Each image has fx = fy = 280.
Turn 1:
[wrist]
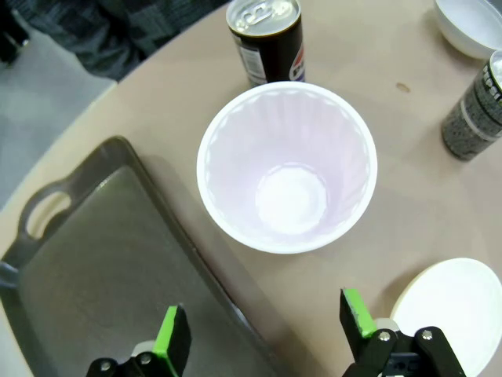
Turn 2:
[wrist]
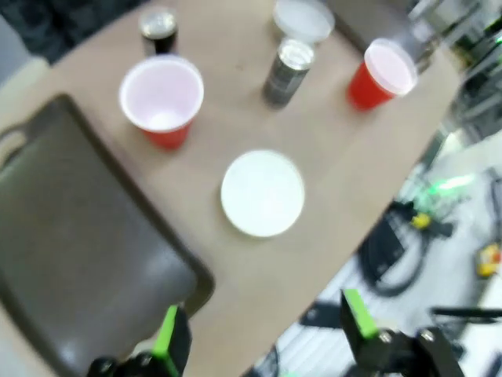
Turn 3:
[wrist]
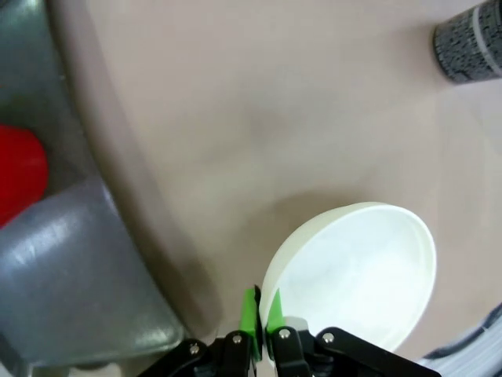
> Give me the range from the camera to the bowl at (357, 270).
16 centimeters.
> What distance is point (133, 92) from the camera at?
16 centimeters.
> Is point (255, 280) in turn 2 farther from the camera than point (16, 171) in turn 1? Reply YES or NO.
NO.
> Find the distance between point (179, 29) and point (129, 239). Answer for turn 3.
14 centimeters.
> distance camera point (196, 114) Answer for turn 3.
17 centimeters.
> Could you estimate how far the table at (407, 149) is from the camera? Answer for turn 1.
24 centimeters.
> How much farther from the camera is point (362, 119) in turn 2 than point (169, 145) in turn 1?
20 centimeters.
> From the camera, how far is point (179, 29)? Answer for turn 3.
16 centimeters.
